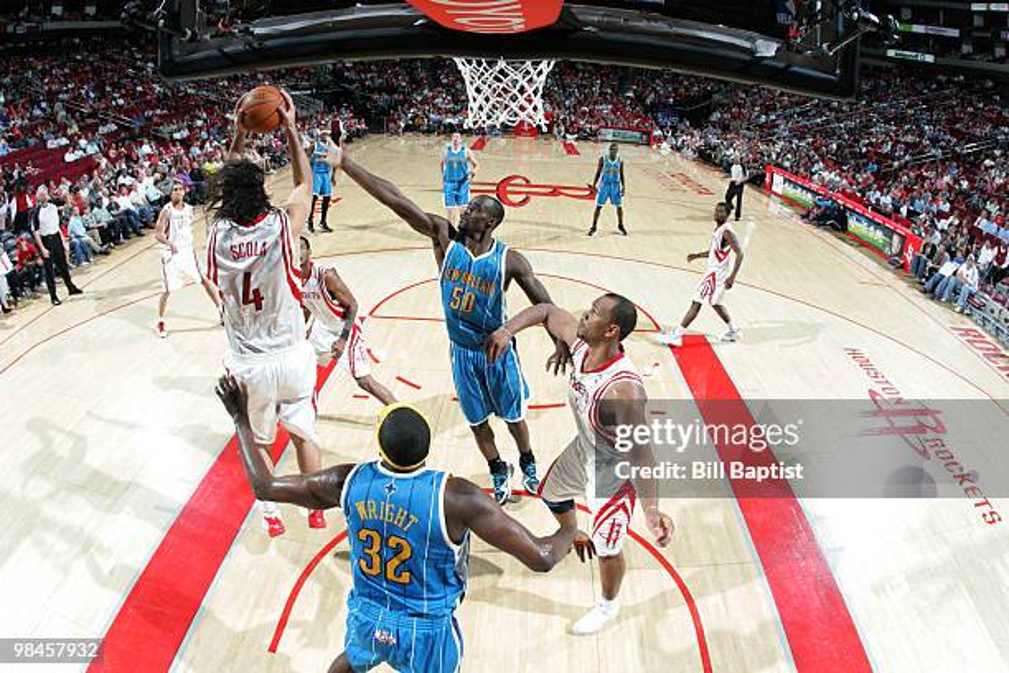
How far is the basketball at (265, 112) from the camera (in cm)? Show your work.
Endpoints: (239, 105), (286, 105)
Physical size ≈ 23.6 cm
Size in the image = 286 − 239 = 47 px
Focal length ≈ 710 px
Distance from the camera = focal length × physical size ÷ size in the image = 710 × 23.6 ÷ 47 = 356.5 cm
